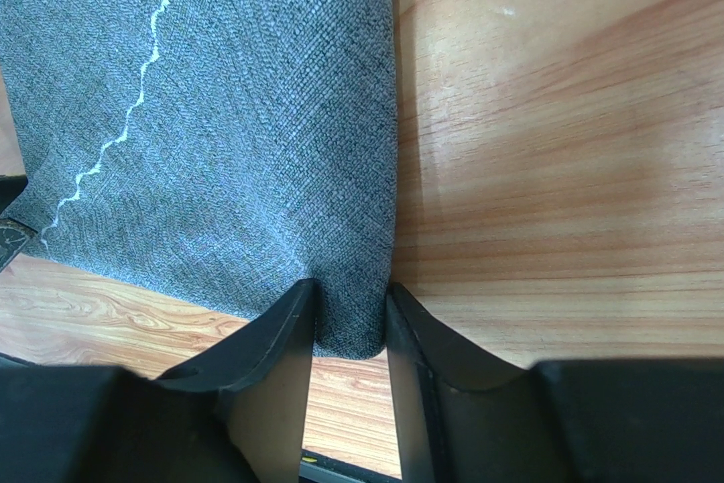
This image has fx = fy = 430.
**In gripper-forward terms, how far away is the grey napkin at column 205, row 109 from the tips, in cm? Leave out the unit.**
4.9

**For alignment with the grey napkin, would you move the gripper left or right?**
left

